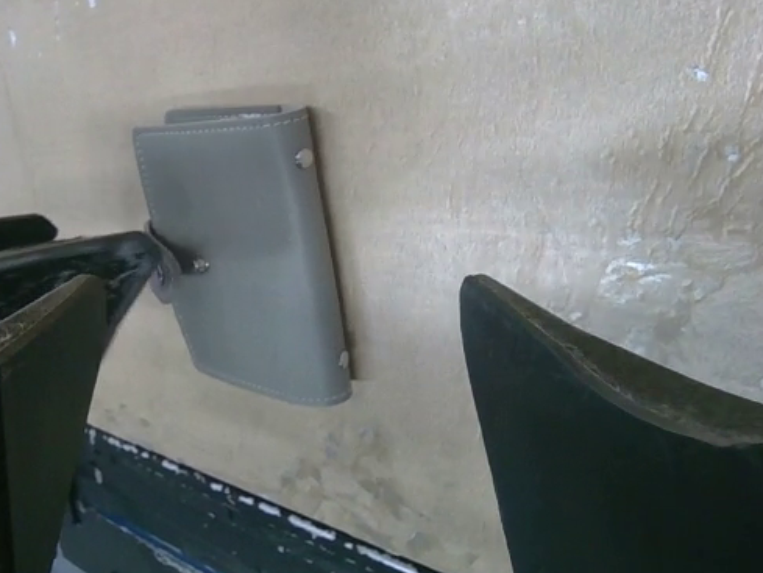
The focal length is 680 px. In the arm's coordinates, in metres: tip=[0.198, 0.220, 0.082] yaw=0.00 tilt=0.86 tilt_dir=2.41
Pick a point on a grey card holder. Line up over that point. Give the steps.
Grey card holder: pixel (228, 161)
Going straight down, the gripper lands at: (444, 206)
Offset right in the image ~ -0.072 m
Offset up in the image ~ 0.004 m
Image right, in the arm's axes = (cos(yaw), sin(yaw)) = (cos(0.00), sin(0.00)) = (1.000, 0.000)
Image up, in the arm's axes = (-sin(yaw), cos(yaw)) = (0.000, 1.000)
Move = offset right * image right + offset up * image up = -0.072 * (1.000, 0.000) + 0.004 * (0.000, 1.000) = (-0.072, 0.004) m
New position = tip + move = (0.198, 0.220) + (-0.072, 0.004) = (0.126, 0.224) m
Distance to move = sqrt((-0.072)**2 + 0.004**2) = 0.072 m
Lined up before the move (within 0.02 m)? 0.072 >= 0.02, so no
